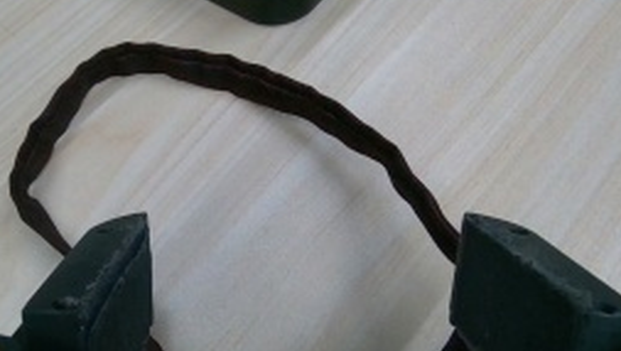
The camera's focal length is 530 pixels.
Could you work out the distance between the spot at [570, 106] and the spot at [290, 246]?
Options: 53 mm | 106 mm | 26 mm | 13 mm
Answer: 106 mm
In this picture, how far from the camera is the spot at [416, 40]?
Options: 141 mm | 205 mm
Answer: 205 mm
From the camera's viewpoint, is the spot at [290, 246] closer in than the spot at [168, 18]?
Options: No | Yes
Answer: Yes
Which one is more distant from the lens: the spot at [590, 349] or the spot at [570, 106]?
Options: the spot at [590, 349] | the spot at [570, 106]
Answer: the spot at [570, 106]
how far apart the spot at [146, 190] and the spot at [168, 18]
Options: 78 mm | 42 mm
Answer: 78 mm
what is distance between the spot at [406, 114] and the spot at [590, 349]
Options: 89 mm | 63 mm | 126 mm
Answer: 126 mm
What's the depth to the spot at [406, 114]?
Options: 189 mm | 296 mm
Answer: 189 mm
depth of the spot at [146, 190]
Options: 264 mm | 176 mm
Answer: 176 mm
